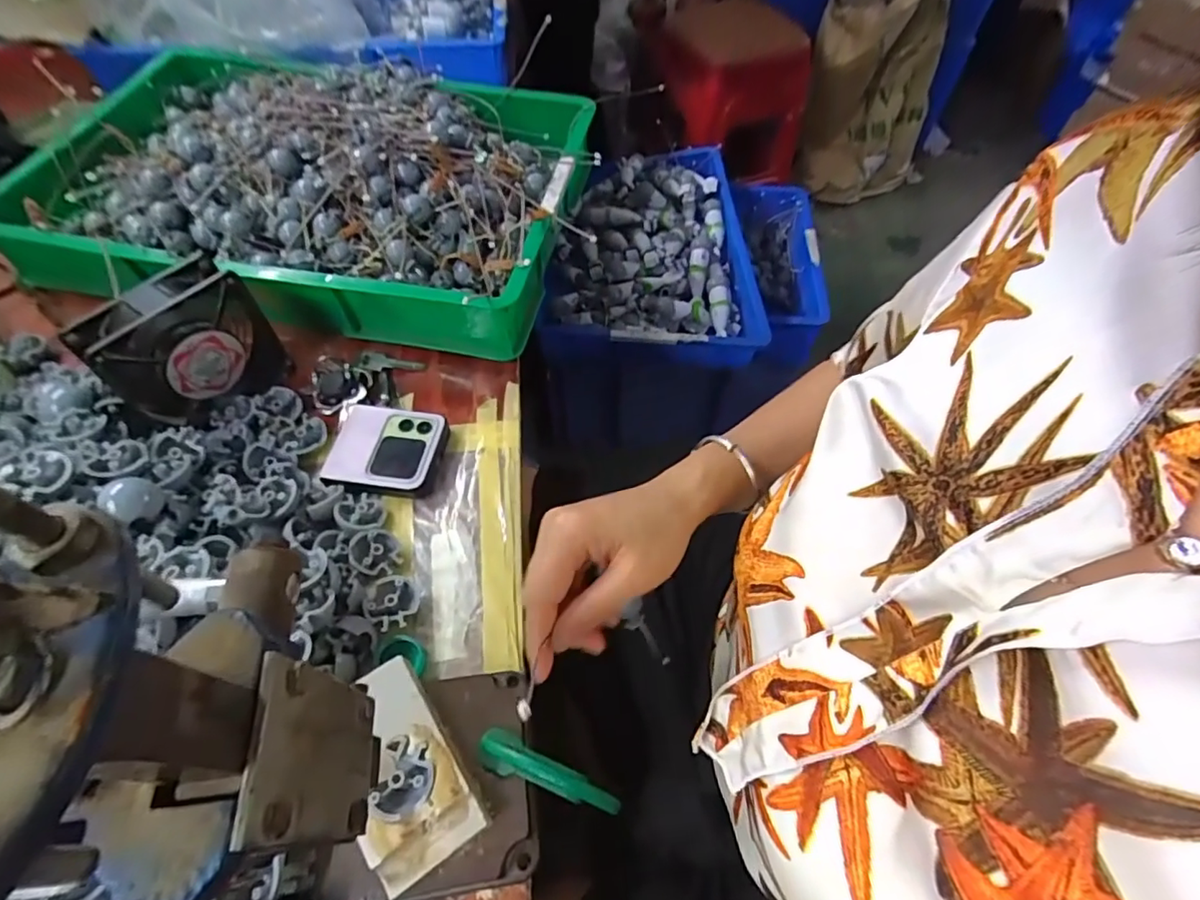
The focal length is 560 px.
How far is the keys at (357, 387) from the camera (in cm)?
52.2
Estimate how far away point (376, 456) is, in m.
0.462
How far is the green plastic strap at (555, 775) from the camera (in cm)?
32.9
